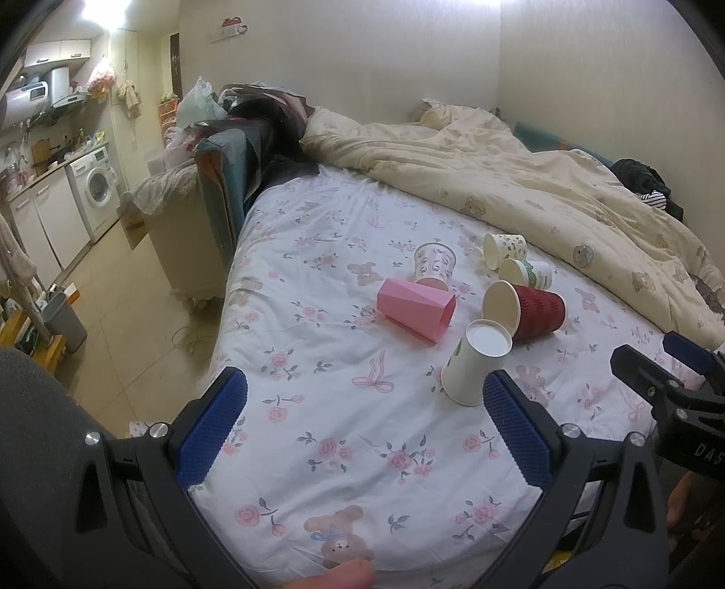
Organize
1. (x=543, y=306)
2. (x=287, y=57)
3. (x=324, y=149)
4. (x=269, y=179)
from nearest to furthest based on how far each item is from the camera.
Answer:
1. (x=543, y=306)
2. (x=269, y=179)
3. (x=324, y=149)
4. (x=287, y=57)

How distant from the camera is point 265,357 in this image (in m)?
0.319

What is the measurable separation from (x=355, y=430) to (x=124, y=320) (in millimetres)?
1353

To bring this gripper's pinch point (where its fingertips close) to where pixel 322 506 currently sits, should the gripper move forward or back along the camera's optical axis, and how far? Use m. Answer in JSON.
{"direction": "forward", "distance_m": 0.060}

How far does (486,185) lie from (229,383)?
70.9cm

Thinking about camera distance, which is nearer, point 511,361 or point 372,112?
point 511,361

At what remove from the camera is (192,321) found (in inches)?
39.05

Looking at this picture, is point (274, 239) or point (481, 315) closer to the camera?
point (481, 315)

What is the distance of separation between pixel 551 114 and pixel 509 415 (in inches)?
69.34

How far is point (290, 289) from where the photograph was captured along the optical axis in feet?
1.367

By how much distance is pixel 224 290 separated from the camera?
94.5 centimetres

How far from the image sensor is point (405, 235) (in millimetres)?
576

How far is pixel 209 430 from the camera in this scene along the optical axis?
73 millimetres

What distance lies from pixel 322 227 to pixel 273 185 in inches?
11.25

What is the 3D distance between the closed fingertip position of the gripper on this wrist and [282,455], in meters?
0.163

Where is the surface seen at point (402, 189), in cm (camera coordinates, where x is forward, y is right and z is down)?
(76.8, 11.0, -29.3)

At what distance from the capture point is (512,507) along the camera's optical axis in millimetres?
172

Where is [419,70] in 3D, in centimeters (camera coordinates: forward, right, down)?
(129.6, 34.3, -136.0)

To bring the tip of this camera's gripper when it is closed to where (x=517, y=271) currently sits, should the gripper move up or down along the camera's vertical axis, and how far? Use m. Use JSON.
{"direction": "up", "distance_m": 0.066}

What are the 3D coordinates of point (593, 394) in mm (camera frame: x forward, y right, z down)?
(268, 318, 143)

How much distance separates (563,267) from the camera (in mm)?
477

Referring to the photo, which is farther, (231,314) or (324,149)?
(324,149)

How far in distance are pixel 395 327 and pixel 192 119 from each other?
3.826 ft

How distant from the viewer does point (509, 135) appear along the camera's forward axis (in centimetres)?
109.6

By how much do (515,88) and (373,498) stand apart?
2066 millimetres

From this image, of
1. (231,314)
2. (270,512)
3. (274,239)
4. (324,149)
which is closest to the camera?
(270,512)

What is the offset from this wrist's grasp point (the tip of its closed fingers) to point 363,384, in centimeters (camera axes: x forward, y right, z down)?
(17.2, -0.1, 7.1)
